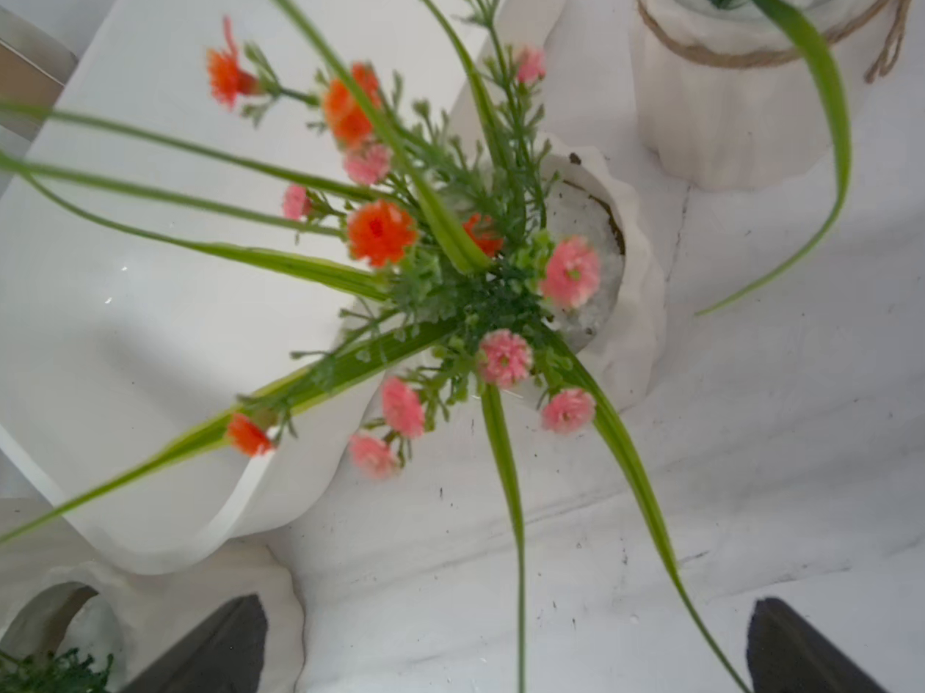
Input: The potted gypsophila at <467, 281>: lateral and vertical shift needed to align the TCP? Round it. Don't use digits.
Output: one centimetre left, five centimetres up
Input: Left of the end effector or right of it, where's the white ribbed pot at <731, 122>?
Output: right
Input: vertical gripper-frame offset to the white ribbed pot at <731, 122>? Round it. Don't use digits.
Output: eight centimetres up
